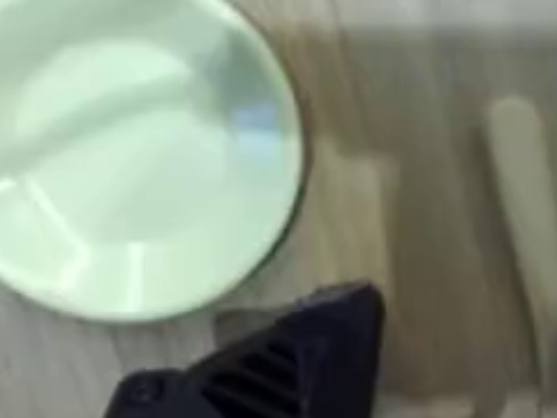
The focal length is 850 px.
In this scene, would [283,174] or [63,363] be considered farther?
[63,363]

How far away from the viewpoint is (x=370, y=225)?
0.667ft

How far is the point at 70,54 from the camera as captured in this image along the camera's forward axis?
0.661 feet

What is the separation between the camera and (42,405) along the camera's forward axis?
221 mm

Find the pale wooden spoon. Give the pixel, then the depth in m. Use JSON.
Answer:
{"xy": [525, 236], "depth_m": 0.199}

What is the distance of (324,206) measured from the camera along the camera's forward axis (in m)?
0.204

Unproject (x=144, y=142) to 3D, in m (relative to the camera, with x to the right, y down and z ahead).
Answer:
(-0.029, -0.015, 0.203)

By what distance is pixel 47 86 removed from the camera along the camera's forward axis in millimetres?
203

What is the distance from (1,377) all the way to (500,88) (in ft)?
0.453

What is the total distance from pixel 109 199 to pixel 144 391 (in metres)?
0.066

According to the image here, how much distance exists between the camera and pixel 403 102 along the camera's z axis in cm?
19.8

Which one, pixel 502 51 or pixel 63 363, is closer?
pixel 502 51

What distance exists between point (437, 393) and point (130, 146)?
9.4 centimetres

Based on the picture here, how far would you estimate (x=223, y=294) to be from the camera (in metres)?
0.200

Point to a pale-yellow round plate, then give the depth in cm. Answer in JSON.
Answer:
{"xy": [109, 137], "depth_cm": 20.4}

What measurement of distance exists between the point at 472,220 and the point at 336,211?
33mm

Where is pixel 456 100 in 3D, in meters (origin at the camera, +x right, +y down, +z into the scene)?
(0.042, -0.026, 0.196)

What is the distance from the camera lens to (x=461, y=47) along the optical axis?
19.4cm
